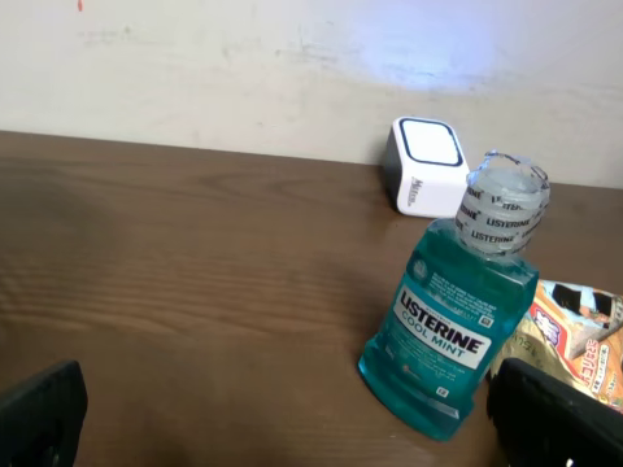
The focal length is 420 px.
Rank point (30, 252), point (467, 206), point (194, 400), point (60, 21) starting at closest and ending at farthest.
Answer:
point (467, 206) → point (194, 400) → point (30, 252) → point (60, 21)

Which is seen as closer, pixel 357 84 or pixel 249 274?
pixel 249 274

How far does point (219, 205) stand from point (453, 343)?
1.026ft

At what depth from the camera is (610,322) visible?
320 mm

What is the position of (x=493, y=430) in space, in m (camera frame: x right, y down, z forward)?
(0.125, 0.135, 0.295)

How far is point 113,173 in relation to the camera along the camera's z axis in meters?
0.493

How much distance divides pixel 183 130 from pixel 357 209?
265 mm

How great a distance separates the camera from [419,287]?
0.242 meters

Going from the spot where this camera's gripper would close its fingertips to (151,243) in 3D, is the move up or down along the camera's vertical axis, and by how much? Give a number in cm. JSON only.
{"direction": "up", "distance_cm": 2.5}

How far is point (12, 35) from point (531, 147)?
72.8cm

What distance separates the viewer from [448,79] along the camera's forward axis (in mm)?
587

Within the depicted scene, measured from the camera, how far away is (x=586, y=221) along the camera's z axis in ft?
1.982

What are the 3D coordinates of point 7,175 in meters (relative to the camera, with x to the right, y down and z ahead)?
(-0.344, -0.065, 0.451)

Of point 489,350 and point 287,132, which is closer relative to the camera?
point 489,350

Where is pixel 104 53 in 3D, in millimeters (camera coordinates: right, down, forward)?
(-260, -226, 511)

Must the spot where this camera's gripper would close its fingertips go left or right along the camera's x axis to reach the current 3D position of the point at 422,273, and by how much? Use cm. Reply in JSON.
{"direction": "right", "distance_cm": 6.8}

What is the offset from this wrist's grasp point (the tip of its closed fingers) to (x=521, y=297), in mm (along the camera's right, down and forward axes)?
(111, -2, 121)

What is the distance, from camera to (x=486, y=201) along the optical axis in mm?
202

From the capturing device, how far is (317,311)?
1.179ft

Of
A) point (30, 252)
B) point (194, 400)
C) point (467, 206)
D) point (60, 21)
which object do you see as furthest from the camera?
point (60, 21)

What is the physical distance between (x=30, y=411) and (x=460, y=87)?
2.054 ft

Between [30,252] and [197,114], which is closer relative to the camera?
[30,252]

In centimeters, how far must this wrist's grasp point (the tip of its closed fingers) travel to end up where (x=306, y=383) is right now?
21.5

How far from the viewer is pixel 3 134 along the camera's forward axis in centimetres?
53.2

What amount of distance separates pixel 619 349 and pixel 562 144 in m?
0.441

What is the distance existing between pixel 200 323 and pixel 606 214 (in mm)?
613

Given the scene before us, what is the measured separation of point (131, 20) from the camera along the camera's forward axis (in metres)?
0.497
